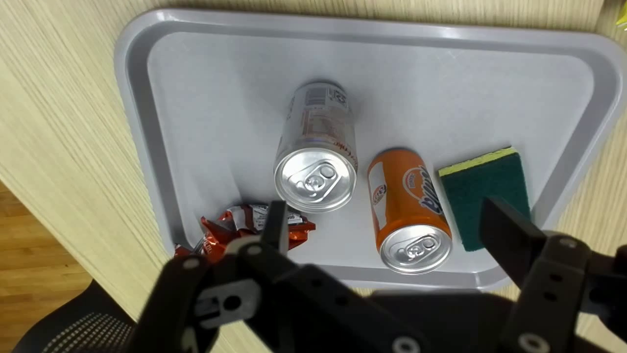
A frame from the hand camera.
Quick one: the grey tray @ [373, 30] nearer the lens than the crumpled red packet @ [216, 240]?

yes

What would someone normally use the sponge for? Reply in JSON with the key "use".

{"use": "scrubbing and cleaning dishes or surfaces"}

In this image, which is closer: the orange soda can @ [399, 191] or pixel [209, 177]?

the orange soda can @ [399, 191]

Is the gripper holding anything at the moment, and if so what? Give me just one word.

Nothing

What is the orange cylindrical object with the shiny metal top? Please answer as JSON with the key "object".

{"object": "drink can"}

